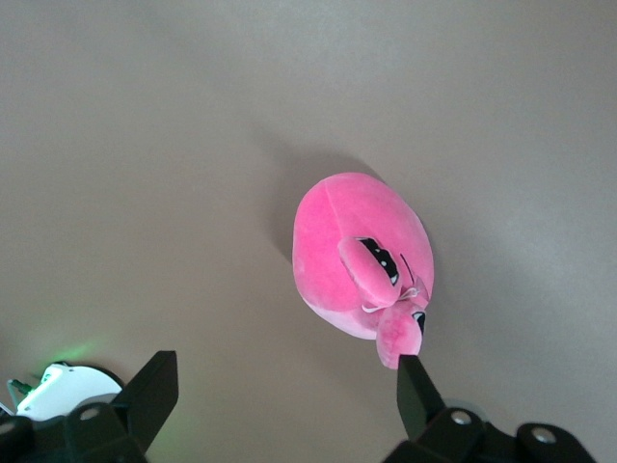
<question>If we only count the gripper's forward direction, how far is the pink toy at <362, 256> from the fingertips?</question>
<answer>12.0 cm.</answer>
<question>How much should the hand move up or down, in its own frame, to line up with the pink toy at <362, 256>?</question>
<answer>Up by 3.7 cm.</answer>
<question>Must the jaws be moved left so they line up with the pink toy at <362, 256>? True or false?</question>
<answer>False.</answer>
